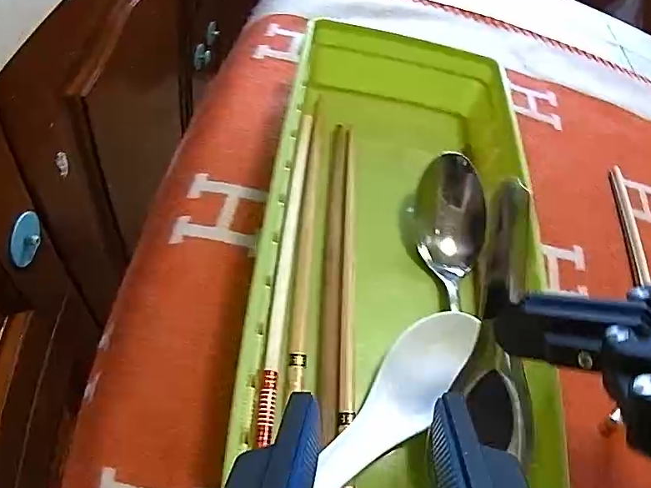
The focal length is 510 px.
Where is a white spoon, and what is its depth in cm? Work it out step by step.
Pixel: (433, 349)
Endpoints: (366, 399), (417, 433)
Apparent size = sqrt((417 - 366)**2 + (433 - 399)**2) = 61 px
True size ~ 2.5 cm
Distance from the camera = focal length * true size / apparent size = 510 * 2.5 / 61 = 20.9 cm
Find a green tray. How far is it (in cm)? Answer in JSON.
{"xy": [414, 100], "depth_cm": 30.7}
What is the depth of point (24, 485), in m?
0.30
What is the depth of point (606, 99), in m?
0.38
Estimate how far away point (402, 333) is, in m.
0.23
